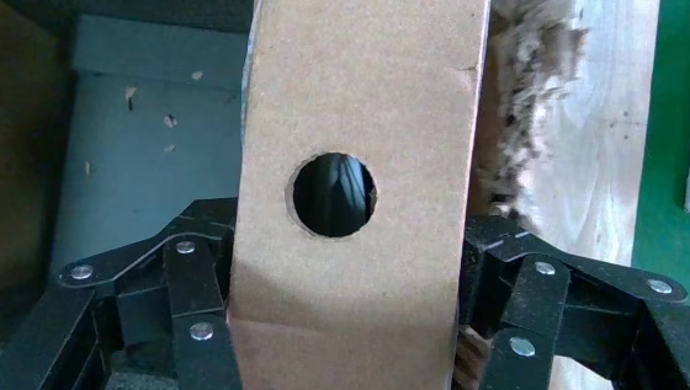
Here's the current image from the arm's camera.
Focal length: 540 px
Distance of the spot at pixel [115, 131] from the lens (inches)? 13.7 inches.
Guess how far the spot at pixel [99, 27] is from the lens. (in inches) 13.3 inches.
How far into the scene is the spot at pixel [47, 195], counting from the camera (inches)? 14.6 inches.
From this vantage point, how far off is the spot at pixel [206, 191] (inches)? 14.0 inches.
